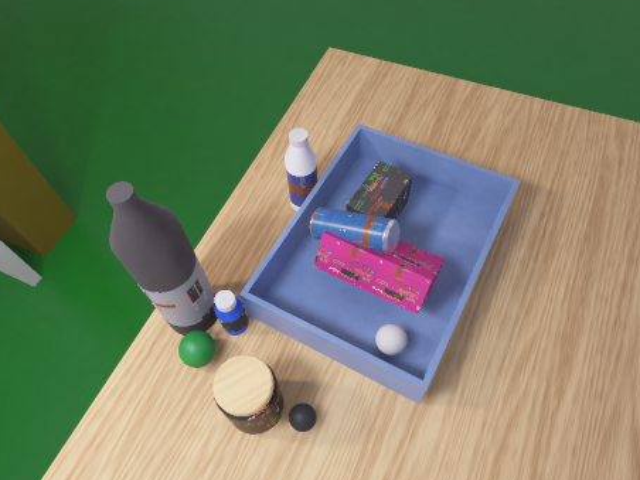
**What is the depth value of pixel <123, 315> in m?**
1.748 meters

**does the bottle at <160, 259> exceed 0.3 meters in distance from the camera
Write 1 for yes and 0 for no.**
1

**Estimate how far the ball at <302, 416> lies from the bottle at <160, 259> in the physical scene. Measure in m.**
0.287 meters

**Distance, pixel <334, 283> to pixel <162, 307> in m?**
0.282 meters

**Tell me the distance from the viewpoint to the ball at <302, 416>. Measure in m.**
0.638 meters

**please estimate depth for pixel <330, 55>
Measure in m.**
1.121 meters

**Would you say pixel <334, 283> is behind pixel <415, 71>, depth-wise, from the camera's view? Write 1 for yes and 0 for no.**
0

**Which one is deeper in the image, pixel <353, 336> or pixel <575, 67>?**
pixel <575, 67>

